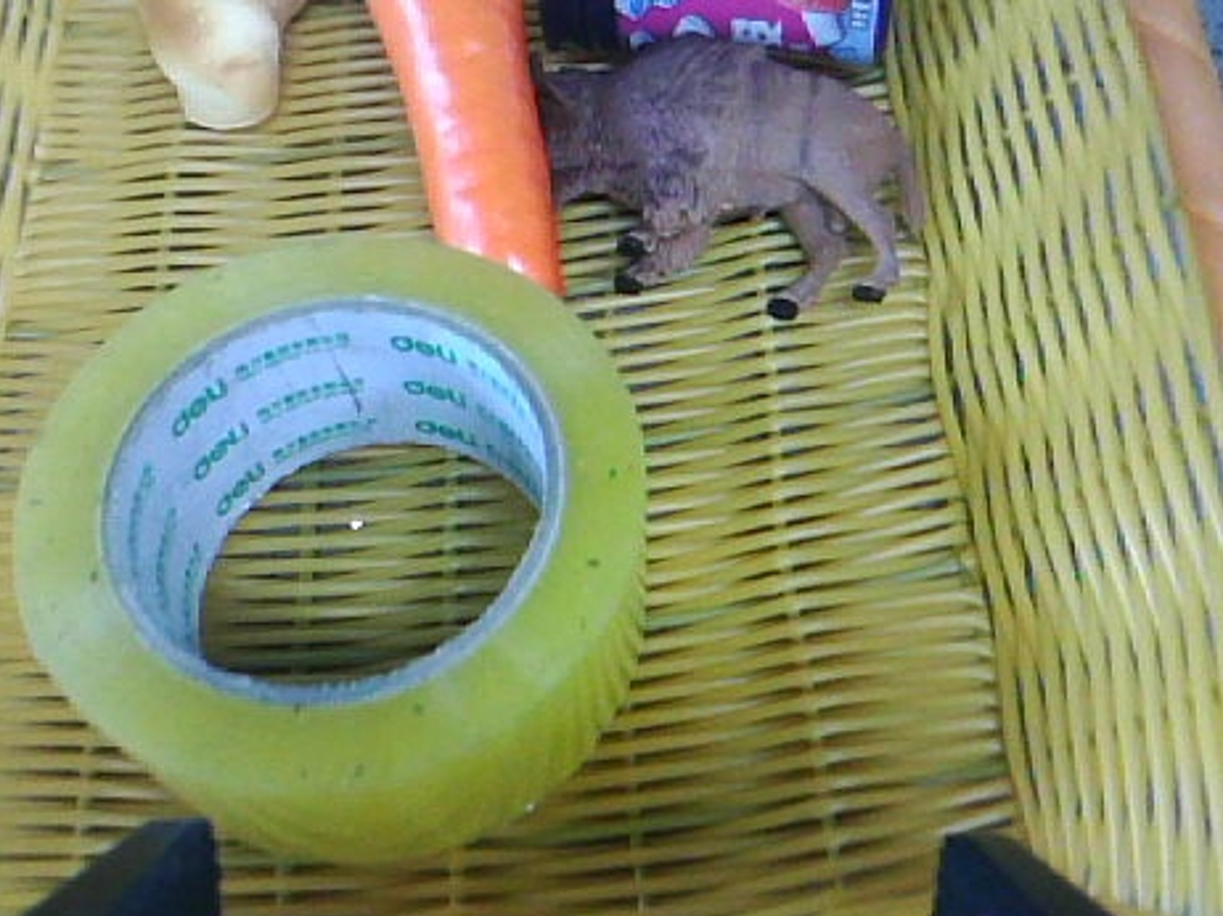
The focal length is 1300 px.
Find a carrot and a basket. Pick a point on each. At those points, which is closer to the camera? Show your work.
Carrot: at (456, 51), depth ≈ 28.4 cm
Basket: at (1001, 530), depth ≈ 25.2 cm
Compare the depths: 25.2 < 28.4
Answer: basket
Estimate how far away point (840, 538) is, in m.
0.260
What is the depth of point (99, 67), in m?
0.333
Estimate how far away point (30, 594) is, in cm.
22.3
